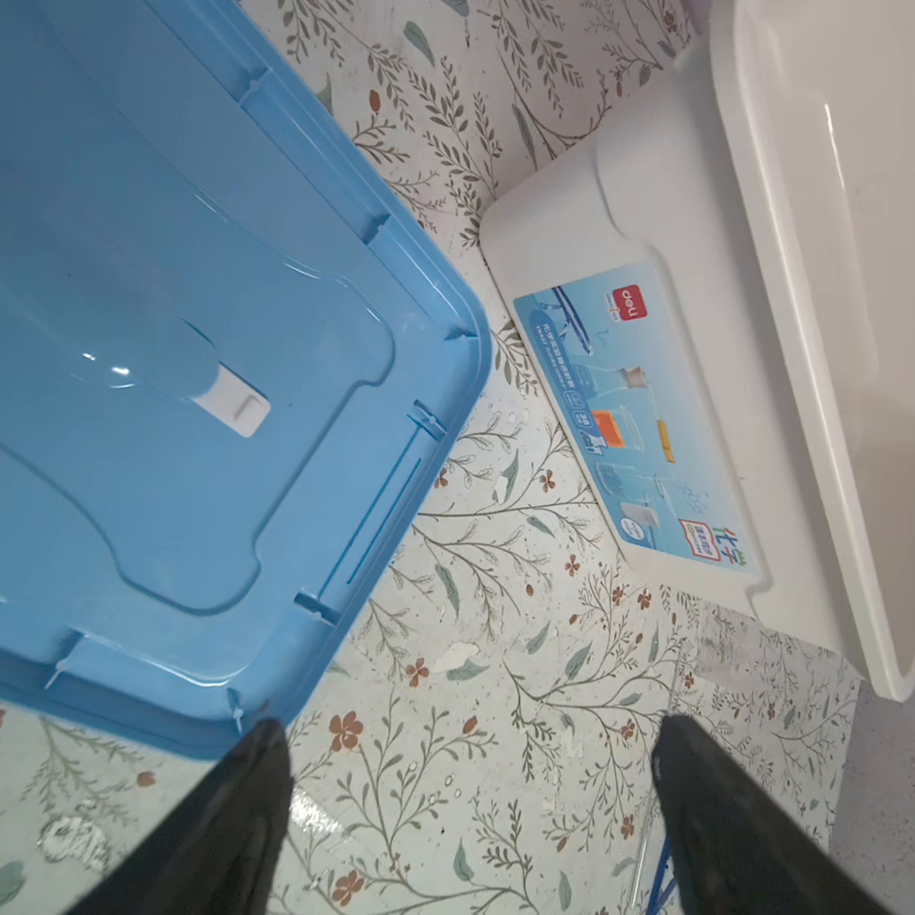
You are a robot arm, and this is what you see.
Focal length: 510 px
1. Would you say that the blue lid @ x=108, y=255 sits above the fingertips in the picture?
Yes.
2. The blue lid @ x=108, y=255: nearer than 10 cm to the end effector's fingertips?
No.
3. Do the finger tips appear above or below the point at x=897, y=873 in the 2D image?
Above.
